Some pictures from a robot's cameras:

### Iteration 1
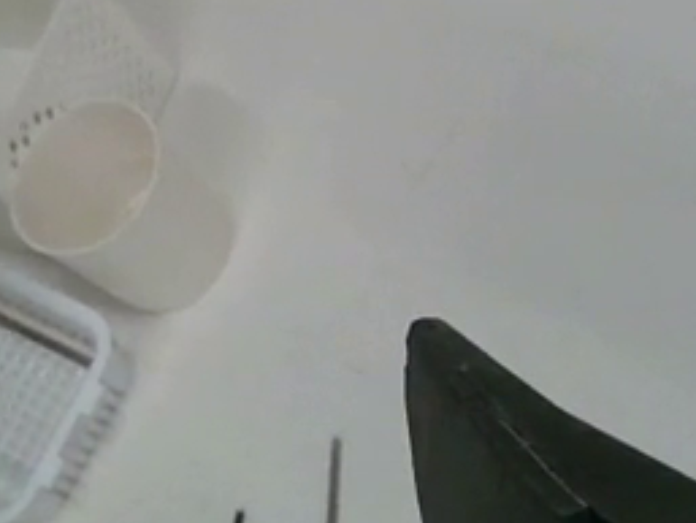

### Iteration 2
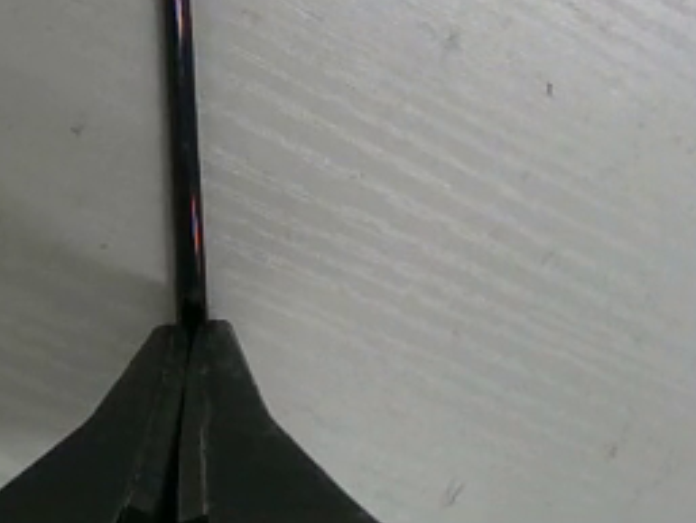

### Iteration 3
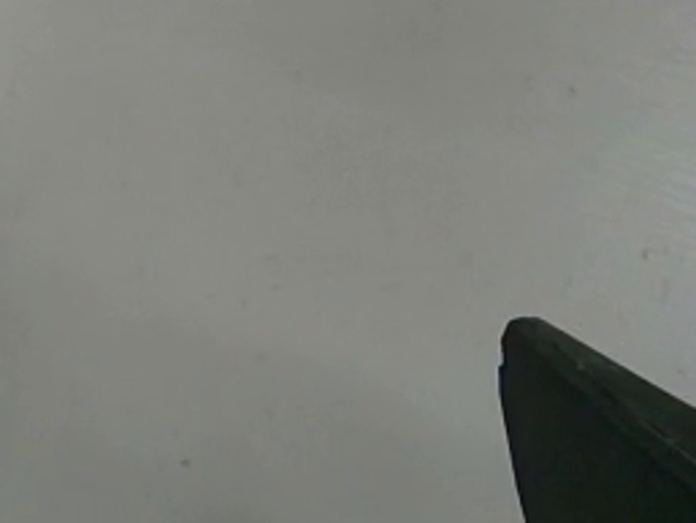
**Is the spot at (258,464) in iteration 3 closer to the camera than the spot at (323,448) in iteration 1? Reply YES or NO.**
YES

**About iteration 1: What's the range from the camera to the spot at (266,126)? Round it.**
approximately 53 cm

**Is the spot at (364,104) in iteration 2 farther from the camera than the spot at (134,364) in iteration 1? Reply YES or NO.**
NO

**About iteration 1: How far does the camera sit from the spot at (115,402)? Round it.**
approximately 49 cm

